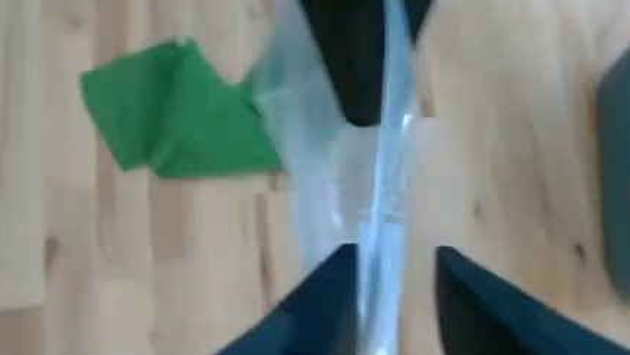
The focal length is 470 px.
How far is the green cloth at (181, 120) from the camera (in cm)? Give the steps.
True size ≈ 13.0 cm
Opposite edges: (112, 149), (250, 93)
Size in the image = √((250 - 112)² + (149 - 93)²) = 149 px
Distance from the camera = focal length · true size / size in the image = 470 · 13.0 / 149 = 41.0 cm
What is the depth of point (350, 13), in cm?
10.8
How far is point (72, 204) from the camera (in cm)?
40.0
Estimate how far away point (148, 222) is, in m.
0.402
